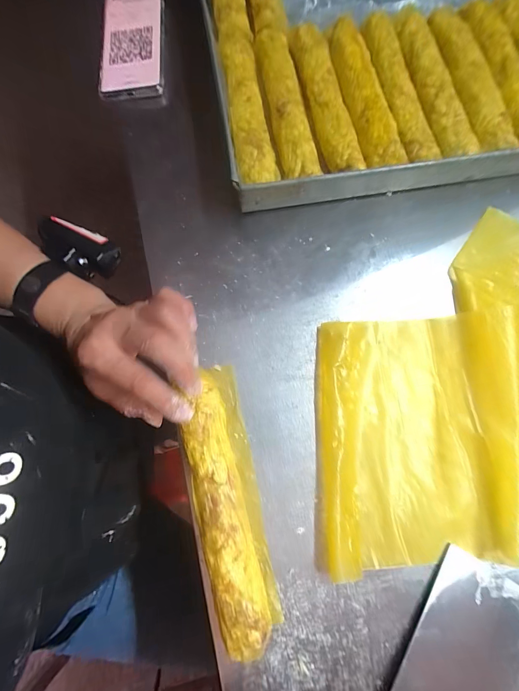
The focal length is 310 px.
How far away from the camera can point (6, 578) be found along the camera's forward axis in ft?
0.503

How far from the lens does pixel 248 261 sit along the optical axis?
12.52 inches

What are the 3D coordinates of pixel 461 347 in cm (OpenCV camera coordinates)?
(18.9, 0.2, 28.8)

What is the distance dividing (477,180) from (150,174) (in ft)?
1.208

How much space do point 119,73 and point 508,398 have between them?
538 mm

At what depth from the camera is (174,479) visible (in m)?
0.828

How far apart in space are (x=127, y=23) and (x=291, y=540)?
1.962 ft

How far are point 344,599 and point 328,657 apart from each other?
1.64 inches

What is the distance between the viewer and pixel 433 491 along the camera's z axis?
0.870ft

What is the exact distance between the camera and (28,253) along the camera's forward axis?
0.271 m

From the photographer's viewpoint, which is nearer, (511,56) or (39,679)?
(511,56)

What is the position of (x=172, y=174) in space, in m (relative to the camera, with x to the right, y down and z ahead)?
(-0.103, -0.202, 0.364)

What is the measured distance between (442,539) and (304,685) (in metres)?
0.156

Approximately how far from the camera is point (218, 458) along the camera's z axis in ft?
0.823

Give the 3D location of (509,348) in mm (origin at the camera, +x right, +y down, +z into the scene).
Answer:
(223, 3, 275)

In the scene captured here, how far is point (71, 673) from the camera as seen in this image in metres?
0.907

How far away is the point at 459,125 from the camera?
12.53 inches

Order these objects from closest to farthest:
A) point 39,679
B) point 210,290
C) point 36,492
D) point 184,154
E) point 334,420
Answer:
point 36,492 → point 334,420 → point 210,290 → point 184,154 → point 39,679

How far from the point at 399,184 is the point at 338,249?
0.092 meters

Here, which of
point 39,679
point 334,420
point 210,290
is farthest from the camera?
point 39,679

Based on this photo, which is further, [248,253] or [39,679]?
[39,679]

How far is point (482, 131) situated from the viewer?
0.322 metres

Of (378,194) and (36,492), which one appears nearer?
(36,492)
